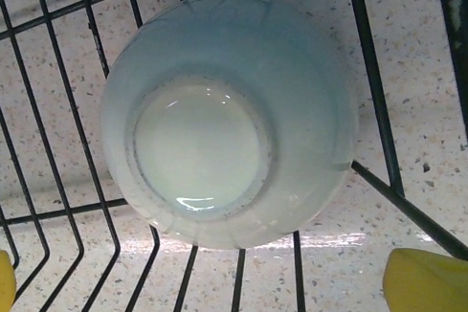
wrist-cam vertical offset from the gripper axis to the bowl @ [228, 112]: Up 25 mm
gripper lateral delta to the bowl @ [228, 112]: Right 10 mm
remaining stroke from fingertips to the bowl @ [228, 112]: 40 mm
